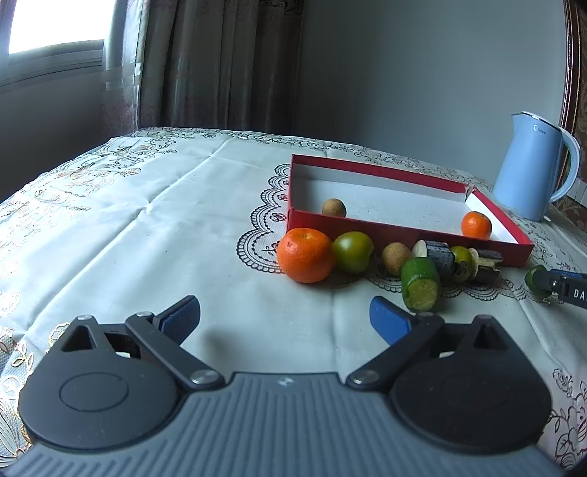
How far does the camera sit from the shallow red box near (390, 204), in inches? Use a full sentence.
From the viewpoint of this photo, the shallow red box near (390, 204) is 13.8 in away.
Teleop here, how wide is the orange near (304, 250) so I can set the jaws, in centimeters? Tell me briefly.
For the orange near (304, 250), the width is 4.3 cm.
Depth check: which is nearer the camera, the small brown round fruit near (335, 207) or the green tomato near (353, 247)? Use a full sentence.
Measured from the camera, the closer of the small brown round fruit near (335, 207) and the green tomato near (353, 247) is the green tomato.
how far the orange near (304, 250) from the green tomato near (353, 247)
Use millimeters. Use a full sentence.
The vector from the orange near (304, 250) to the green tomato near (353, 247) has a length of 42 mm.
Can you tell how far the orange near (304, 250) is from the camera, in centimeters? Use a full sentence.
The z-distance from the camera to the orange near (304, 250) is 19.5 cm.
